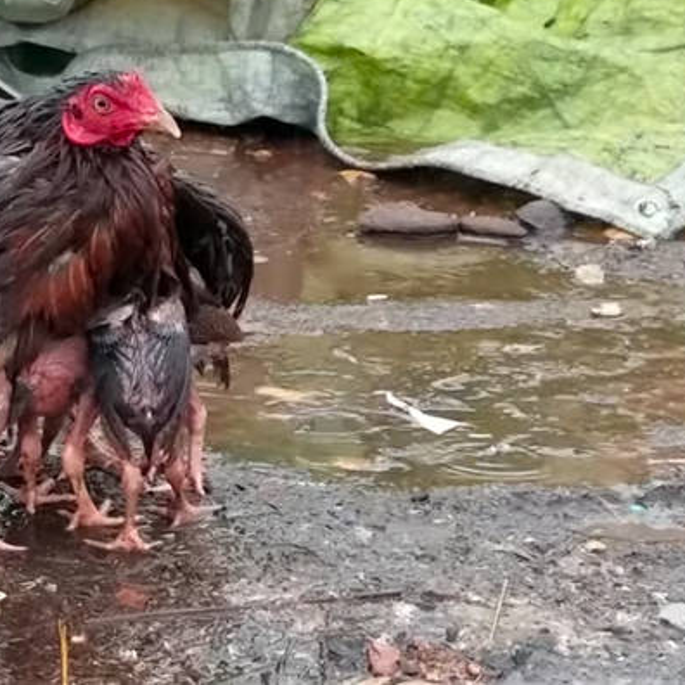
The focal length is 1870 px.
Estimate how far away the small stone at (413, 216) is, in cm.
619.5
